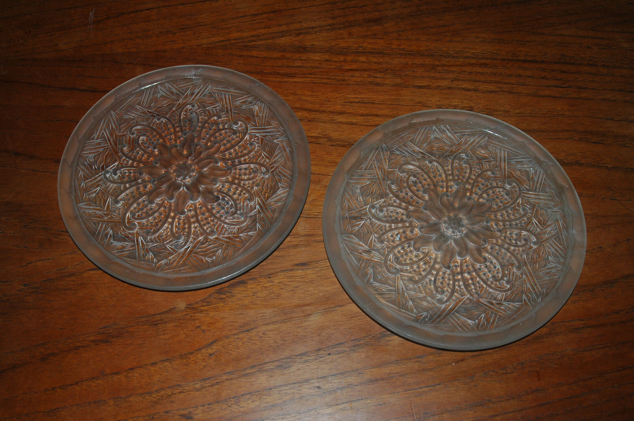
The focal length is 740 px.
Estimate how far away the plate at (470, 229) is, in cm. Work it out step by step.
Opposite edges: (322, 229), (586, 229)
True span ≈ 28.5 cm
Apparent span = 586 - 322 = 264 px
Distance from the camera = focal length * true span / apparent span = 740 * 28.5 / 264 = 79.9 cm
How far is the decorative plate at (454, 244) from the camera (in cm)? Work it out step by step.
Opposite edges: (323, 228), (585, 228)
True span ≈ 28.4 cm
Apparent span = 585 - 323 = 262 px
Distance from the camera = focal length * true span / apparent span = 740 * 28.4 / 262 = 80.2 cm
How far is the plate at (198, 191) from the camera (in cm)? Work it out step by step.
Opposite edges: (58, 176), (310, 176)
True span ≈ 28.2 cm
Apparent span = 310 - 58 = 252 px
Distance from the camera = focal length * true span / apparent span = 740 * 28.2 / 252 = 82.8 cm
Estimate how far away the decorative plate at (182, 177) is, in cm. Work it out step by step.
Opposite edges: (58, 177), (309, 177)
True span ≈ 28.1 cm
Apparent span = 309 - 58 = 251 px
Distance from the camera = focal length * true span / apparent span = 740 * 28.1 / 251 = 82.8 cm
